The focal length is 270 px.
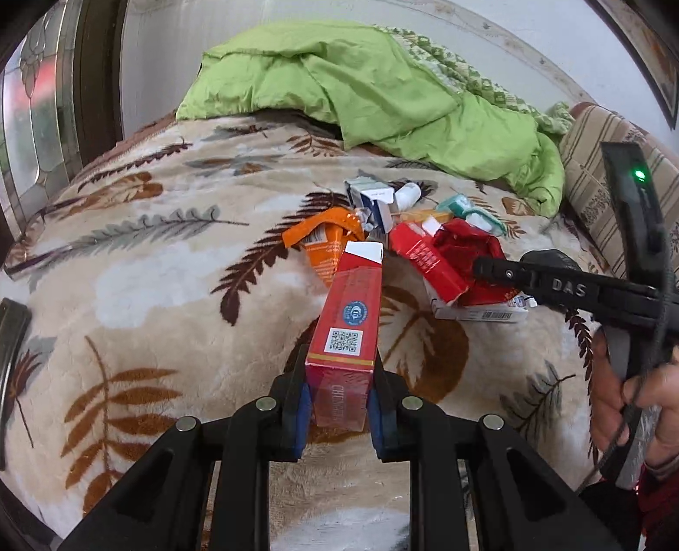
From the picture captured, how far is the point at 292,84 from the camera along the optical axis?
0.440 m

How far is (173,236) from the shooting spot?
22.0cm

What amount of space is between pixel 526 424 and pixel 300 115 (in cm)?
67.4

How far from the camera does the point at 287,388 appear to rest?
8.9cm

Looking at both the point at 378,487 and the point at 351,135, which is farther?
the point at 351,135

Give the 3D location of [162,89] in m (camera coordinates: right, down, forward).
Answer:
(-0.648, -0.694, 0.634)

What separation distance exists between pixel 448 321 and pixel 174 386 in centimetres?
21.4

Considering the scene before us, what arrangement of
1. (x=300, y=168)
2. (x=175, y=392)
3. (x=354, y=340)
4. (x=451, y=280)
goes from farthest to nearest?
(x=300, y=168) → (x=451, y=280) → (x=175, y=392) → (x=354, y=340)

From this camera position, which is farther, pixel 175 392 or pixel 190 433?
pixel 175 392

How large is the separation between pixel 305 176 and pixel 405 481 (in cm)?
36.3

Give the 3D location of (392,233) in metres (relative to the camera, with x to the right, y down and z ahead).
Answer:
(0.041, -0.032, 0.202)

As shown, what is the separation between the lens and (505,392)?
6.56 inches

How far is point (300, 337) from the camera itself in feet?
0.572

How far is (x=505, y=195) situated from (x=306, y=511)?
723 mm

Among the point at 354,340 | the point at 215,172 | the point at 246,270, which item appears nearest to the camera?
the point at 354,340

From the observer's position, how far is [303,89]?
44.1 cm

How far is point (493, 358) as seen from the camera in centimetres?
19.3

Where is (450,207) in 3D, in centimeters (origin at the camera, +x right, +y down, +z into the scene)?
(12.6, -7.8, 27.7)

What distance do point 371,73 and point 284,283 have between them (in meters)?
0.501

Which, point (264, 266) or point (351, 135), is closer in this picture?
point (264, 266)

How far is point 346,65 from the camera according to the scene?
1.429ft

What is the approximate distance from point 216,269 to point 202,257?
2.2cm

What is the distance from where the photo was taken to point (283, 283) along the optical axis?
209 mm
